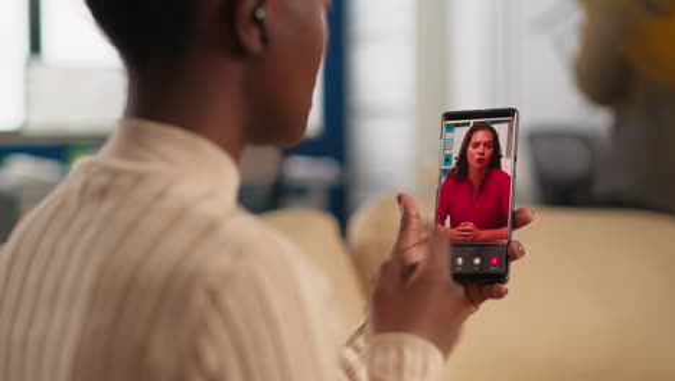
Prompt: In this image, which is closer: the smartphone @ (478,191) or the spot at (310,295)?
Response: The spot at (310,295), it seems.

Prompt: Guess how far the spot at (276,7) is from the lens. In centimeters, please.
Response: I'd say 101cm.

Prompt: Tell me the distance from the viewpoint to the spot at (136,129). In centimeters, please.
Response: 102cm, roughly.

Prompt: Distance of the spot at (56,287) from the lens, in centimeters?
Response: The spot at (56,287) sits about 102cm away.

